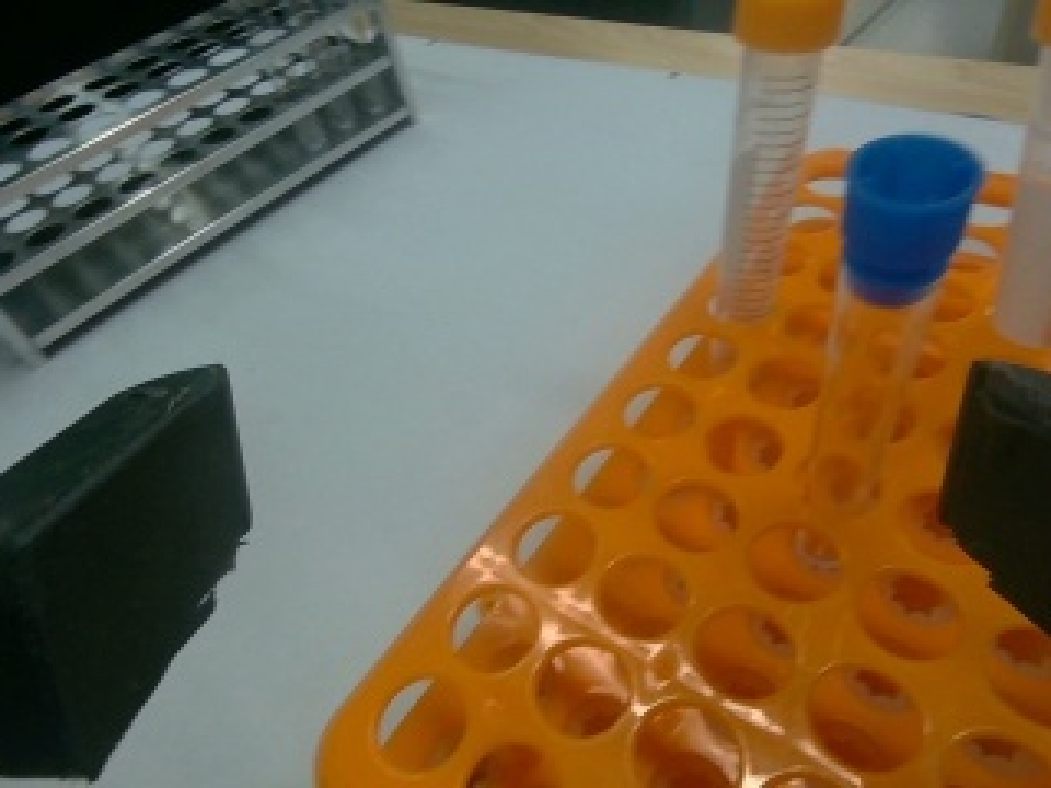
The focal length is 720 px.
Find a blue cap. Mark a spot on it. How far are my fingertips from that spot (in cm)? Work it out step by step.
Where the fingertips would meet: at (597, 435), depth ≈ 11.2 cm
Blue cap: at (911, 172), depth ≈ 9.4 cm
Ahead = object depth - fingertip depth = 9.4 - 11.2 = -1.8 cm
Right of the fingertips ≈ 4.0 cm
Down from the fingertips ≈ -3.6 cm
Total distance = sqrt(ahead^2 + right^2 + down^2) = sqrt((-1.8)^2 + 4.0^2 + (-3.6)^2) = 5.7 cm
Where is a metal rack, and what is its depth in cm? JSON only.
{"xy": [64, 195], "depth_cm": 32.6}
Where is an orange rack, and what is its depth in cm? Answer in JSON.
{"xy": [674, 635], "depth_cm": 14.0}
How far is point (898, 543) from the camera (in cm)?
14.4
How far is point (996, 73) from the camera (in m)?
0.389
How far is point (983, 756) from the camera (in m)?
0.118
